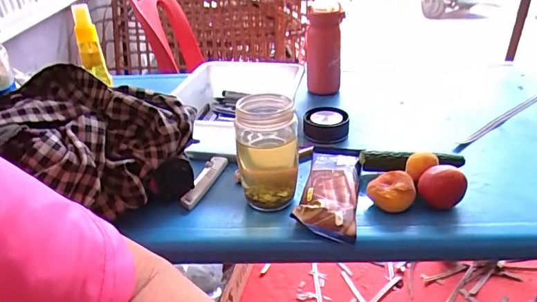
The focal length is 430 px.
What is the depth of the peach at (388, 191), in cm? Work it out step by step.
Endpoints: (366, 191), (416, 191)
True size ≈ 6.0 cm
Apparent size = 416 - 366 = 50 px
Depth = focal length * true size / apparent size = 430 * 6.0 / 50 = 51.6 cm
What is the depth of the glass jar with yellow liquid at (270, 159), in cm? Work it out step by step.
Endpoints: (266, 93), (269, 211)
True size ≈ 14.0 cm
Apparent size = sqrt((269 - 266)^2 + (211 - 93)^2) = 118 px
Depth = focal length * true size / apparent size = 430 * 14.0 / 118 = 51.0 cm
